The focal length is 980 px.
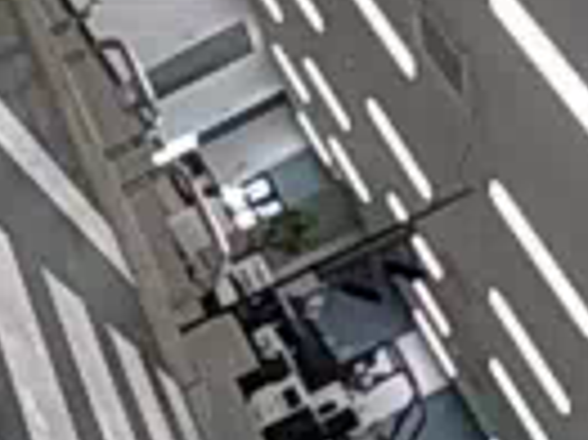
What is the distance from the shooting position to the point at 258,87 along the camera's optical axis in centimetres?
695.9

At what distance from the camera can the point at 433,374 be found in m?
8.893

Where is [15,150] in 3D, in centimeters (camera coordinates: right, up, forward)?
(-161.9, 40.3, 553.2)

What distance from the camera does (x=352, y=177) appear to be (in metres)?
7.331

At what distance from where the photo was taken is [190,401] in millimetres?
7112

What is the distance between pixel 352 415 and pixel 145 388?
3377 mm

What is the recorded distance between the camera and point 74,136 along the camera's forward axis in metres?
6.820

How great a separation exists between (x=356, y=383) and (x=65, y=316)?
14.957 ft

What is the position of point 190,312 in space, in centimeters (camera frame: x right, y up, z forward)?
(-78.8, -68.2, 736.1)

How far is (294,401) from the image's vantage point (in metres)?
8.826

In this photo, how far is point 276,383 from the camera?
28.800 feet

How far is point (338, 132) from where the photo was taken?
7.206 meters

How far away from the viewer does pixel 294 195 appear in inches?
288.48

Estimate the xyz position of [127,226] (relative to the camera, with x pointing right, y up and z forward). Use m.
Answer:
(-1.232, -0.045, 7.135)

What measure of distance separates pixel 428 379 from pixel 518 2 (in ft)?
15.425
